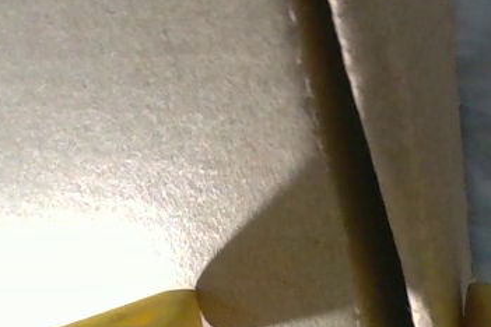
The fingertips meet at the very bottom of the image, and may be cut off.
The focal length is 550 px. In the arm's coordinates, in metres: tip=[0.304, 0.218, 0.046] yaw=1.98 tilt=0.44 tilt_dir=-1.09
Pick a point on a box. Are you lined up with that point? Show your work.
Box: at (168, 71)
Going straight down, the gripper lands at: (334, 313)
Offset right in the image ≈ -0.023 m
Offset up in the image ≈ 0.044 m
Image right, in the arm's axes = (cos(yaw), sin(yaw)) = (cos(1.98), sin(1.98)) = (-0.398, 0.917)
Image up, in the arm's axes = (-sin(yaw), cos(yaw)) = (-0.917, -0.398)
Move = offset right × image right + offset up × image up = -0.023 × (-0.398, 0.917) + 0.044 × (-0.917, -0.398) = (-0.031, -0.039) m
New position = tip + move = (0.304, 0.218) + (-0.031, -0.039) = (0.273, 0.179) m
Length of the move = √((-0.031)² + (-0.039)²) = 0.050 m
Lined up (within 0.02 m)? 0.050 ≥ 0.02, so no
